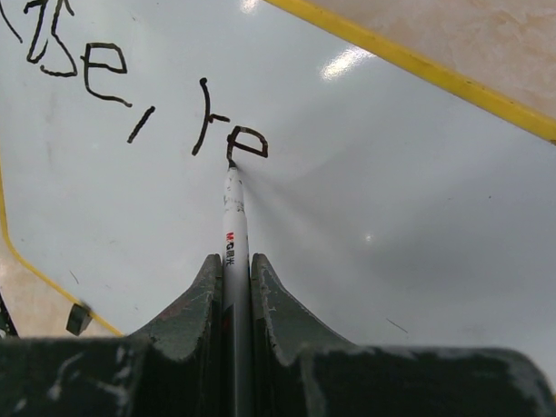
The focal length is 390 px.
Which sits closer to the camera, the surface at (86, 322) or the surface at (305, 271), in this frame?
A. the surface at (305, 271) B. the surface at (86, 322)
A

How much distance separates the camera from the surface at (456, 7)?
A. 76.4 centimetres B. 35.8 centimetres
B

How far back from the lens is the surface at (4, 105)?
A. 39.4 centimetres B. 105.7 centimetres C. 24.1 centimetres D. 64.5 centimetres
C

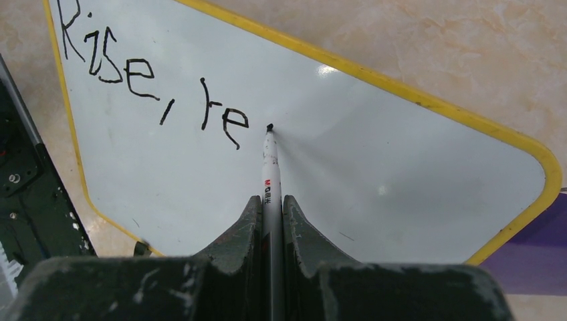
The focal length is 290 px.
Which sits closer to the camera, the surface at (523, 271) or the surface at (133, 215), in this frame?
A. the surface at (523, 271) B. the surface at (133, 215)
A

How much distance separates the camera from the surface at (497, 64)?
A. 21.2 centimetres B. 52.9 centimetres C. 33.5 centimetres
C

How far back from the lens is the surface at (430, 33)?
A. 18.1 centimetres B. 9.3 centimetres C. 69.0 centimetres D. 35.4 centimetres
D

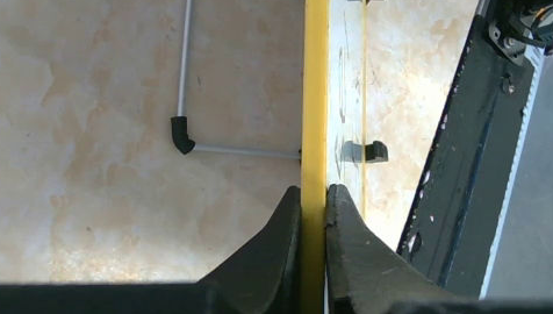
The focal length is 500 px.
Which sits closer to the camera, the surface at (500, 48) or the surface at (170, 268), in this frame?
A. the surface at (500, 48) B. the surface at (170, 268)
B

How much distance separates the camera from the surface at (260, 280)?
A. 7.9 centimetres B. 3.8 centimetres C. 16.3 centimetres
A

How far back from the lens is the surface at (529, 191)?
A. 31.1 centimetres B. 17.2 centimetres C. 56.4 centimetres D. 9.5 centimetres
C

